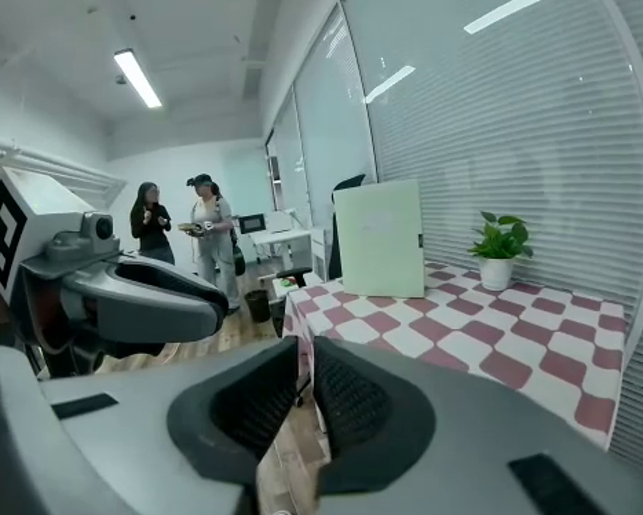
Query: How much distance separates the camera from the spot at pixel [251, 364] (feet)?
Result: 0.2
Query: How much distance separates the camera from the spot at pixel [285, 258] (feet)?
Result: 7.7
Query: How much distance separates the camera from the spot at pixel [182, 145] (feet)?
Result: 10.0
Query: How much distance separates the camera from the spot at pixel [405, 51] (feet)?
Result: 2.1
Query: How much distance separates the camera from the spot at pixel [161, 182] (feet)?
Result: 10.1
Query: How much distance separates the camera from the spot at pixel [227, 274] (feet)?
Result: 7.2
